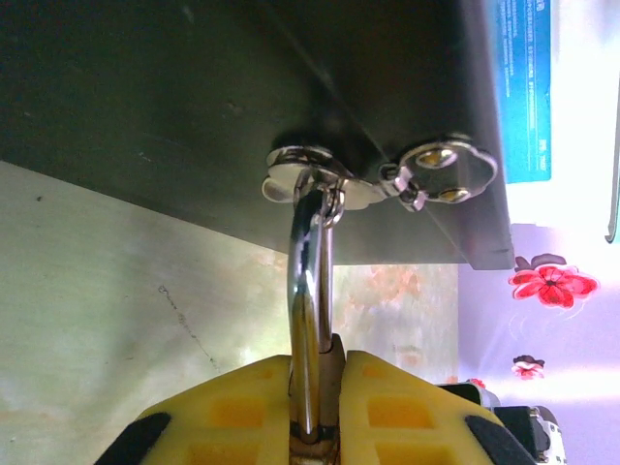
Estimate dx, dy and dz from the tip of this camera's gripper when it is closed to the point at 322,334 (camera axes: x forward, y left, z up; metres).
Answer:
(-0.024, -0.001, 0.011)

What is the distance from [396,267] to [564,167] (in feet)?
0.613

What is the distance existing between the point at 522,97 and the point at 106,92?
0.365 metres

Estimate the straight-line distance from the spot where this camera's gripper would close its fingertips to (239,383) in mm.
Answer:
26

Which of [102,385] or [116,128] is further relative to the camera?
[102,385]

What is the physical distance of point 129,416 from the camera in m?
0.094

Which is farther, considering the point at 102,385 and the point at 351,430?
the point at 102,385

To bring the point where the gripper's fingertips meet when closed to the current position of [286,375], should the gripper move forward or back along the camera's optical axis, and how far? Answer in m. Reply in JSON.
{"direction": "back", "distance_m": 0.017}

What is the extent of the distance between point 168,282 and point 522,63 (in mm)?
340

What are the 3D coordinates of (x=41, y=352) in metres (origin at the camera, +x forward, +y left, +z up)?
(0.077, 0.055, -0.025)

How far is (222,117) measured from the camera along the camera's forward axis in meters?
0.054

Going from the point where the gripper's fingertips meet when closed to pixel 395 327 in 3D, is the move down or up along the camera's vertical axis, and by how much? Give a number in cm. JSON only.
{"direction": "down", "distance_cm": 4.5}

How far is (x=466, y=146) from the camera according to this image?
0.053 m

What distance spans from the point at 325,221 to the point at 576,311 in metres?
0.670

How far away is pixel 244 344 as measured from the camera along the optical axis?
0.442ft

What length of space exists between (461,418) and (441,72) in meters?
0.053

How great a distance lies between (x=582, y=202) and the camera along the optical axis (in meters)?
0.348

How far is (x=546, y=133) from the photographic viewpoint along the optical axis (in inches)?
13.18

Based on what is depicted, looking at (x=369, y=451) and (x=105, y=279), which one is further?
(x=105, y=279)

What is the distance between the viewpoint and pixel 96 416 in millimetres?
87

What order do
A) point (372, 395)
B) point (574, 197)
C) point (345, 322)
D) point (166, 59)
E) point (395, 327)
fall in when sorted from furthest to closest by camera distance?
point (574, 197) > point (395, 327) > point (345, 322) > point (372, 395) > point (166, 59)

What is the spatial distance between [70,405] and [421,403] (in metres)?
0.074

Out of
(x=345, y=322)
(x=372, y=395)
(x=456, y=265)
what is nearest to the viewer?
(x=372, y=395)

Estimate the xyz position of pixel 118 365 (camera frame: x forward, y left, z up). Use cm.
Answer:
(9.2, 4.7, -3.3)

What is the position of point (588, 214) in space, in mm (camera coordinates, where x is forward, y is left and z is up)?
(351, -259, 16)

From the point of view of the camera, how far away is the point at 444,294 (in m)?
0.494

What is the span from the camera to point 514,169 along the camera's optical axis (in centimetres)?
36.5
